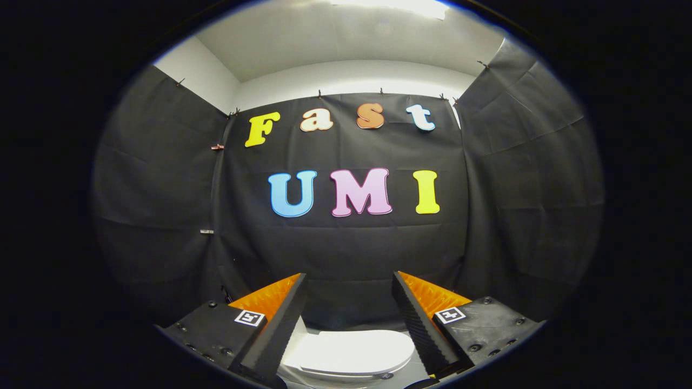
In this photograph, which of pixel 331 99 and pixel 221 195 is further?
pixel 331 99

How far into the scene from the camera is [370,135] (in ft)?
3.92

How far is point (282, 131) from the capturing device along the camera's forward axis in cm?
123.3

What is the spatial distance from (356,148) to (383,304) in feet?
3.97

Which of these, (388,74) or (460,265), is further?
(388,74)

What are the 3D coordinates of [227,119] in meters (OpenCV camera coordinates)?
(-1.289, -0.985, 1.325)

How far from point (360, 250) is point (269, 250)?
572 millimetres

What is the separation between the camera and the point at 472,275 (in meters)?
0.88

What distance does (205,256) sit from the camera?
882mm

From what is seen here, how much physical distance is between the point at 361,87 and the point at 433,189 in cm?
136.1

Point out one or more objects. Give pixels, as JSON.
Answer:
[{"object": "white toilet", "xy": [351, 356]}]

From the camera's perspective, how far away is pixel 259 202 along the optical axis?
3.524 ft

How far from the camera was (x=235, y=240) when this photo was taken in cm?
102.7

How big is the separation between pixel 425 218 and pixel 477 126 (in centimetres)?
93.5

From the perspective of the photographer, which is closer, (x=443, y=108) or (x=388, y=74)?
(x=443, y=108)

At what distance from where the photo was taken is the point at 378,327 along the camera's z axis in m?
0.92

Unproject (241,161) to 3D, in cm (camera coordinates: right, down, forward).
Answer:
(-85.0, -35.7, 116.3)

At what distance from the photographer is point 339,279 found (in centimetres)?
98.0
